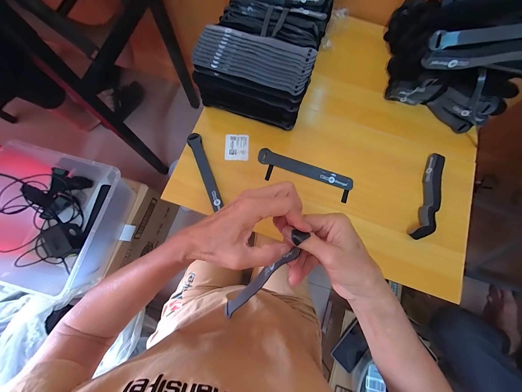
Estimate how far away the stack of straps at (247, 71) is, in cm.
43.3
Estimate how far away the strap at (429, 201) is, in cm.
45.2
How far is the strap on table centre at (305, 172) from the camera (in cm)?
46.1
